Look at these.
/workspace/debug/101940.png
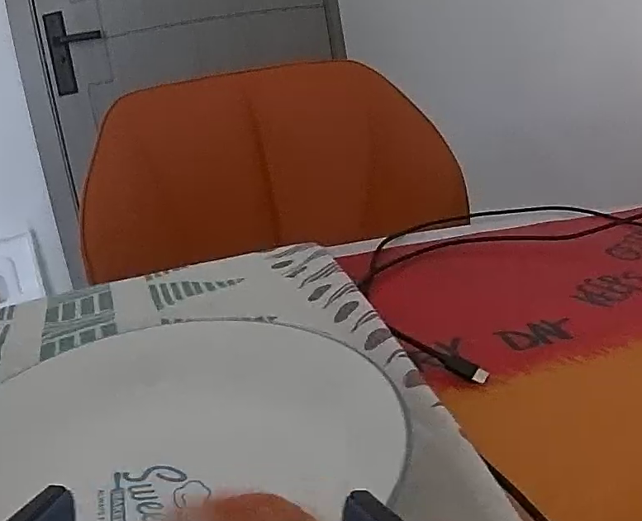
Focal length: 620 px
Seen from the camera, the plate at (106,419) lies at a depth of 28.2 cm.
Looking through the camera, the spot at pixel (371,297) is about 44.0 cm away.
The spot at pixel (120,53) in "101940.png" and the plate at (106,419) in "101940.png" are 146.1 cm apart.
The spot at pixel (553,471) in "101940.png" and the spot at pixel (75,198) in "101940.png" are 157.2 cm apart.
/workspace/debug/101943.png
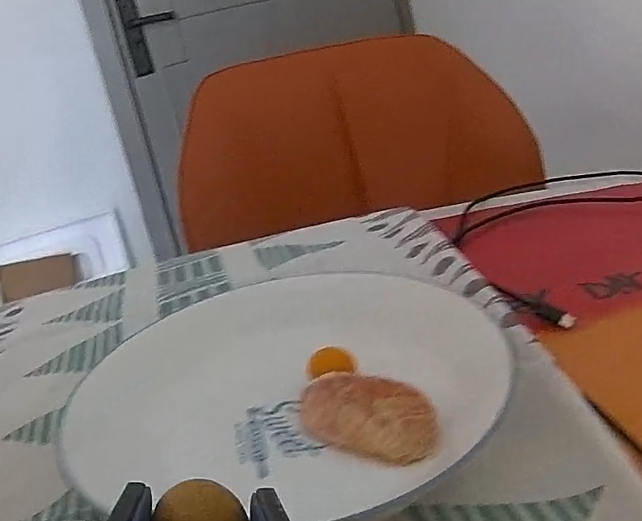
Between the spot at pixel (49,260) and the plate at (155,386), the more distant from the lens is the spot at pixel (49,260).
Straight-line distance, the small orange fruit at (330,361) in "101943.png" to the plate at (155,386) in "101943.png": 9.3 cm.
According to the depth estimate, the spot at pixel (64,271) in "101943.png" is 167.3 cm from the camera.
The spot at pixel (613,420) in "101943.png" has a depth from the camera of 25.6 cm.
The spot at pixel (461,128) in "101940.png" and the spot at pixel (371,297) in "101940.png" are 87.8 cm apart.
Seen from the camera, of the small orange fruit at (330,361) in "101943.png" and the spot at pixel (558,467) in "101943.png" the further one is the small orange fruit at (330,361) in "101943.png".
